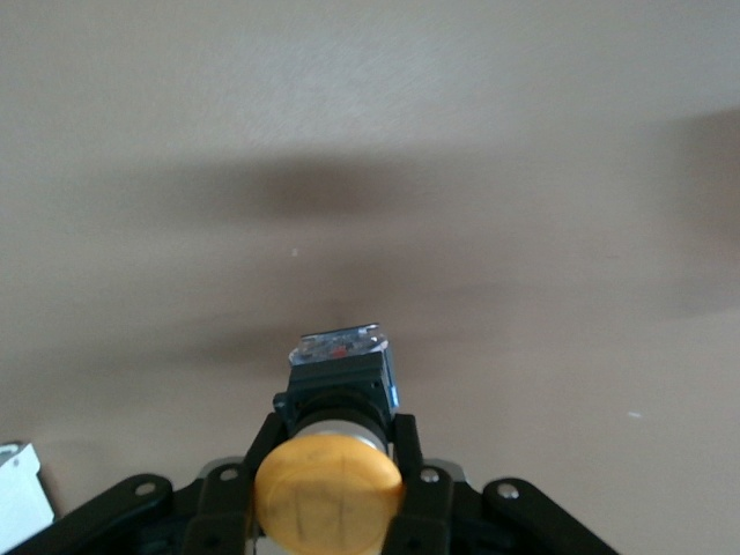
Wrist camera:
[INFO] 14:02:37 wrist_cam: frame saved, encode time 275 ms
(1) How much farther than the spot located at 327,491 is the spot at pixel 108,449 from the camera? Tell me briefly.
Solution: Close to 14.0cm.
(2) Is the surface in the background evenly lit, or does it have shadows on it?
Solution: It has soft shadows
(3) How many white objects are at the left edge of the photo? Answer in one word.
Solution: One
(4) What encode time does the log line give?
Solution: 275 ms
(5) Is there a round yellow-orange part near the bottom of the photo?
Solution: Yes, there is
(6) If I'm looking through this camera, how far away is the spot at pixel 442,259? Tell me briefly.
Solution: Looks like 23.4cm.
